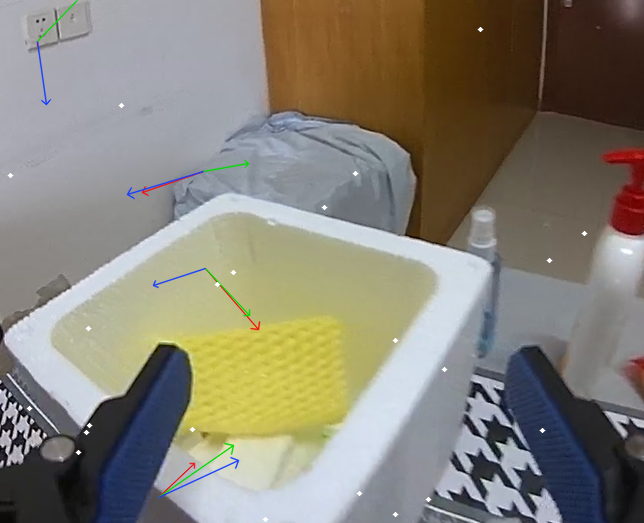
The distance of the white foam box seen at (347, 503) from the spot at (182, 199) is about 1.29 metres.
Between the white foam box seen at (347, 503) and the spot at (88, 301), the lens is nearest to the white foam box seen at (347, 503).
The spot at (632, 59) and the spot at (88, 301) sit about 3.82 metres from each other.
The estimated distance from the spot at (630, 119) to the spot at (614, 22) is 0.76 metres.
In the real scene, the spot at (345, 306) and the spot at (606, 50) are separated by 3.68 metres, point to point.
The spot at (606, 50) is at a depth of 2.85 metres.
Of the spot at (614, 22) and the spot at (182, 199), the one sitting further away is the spot at (614, 22).
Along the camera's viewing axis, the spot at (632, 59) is 2.76 metres out.
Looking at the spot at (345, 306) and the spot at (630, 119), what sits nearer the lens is the spot at (345, 306).
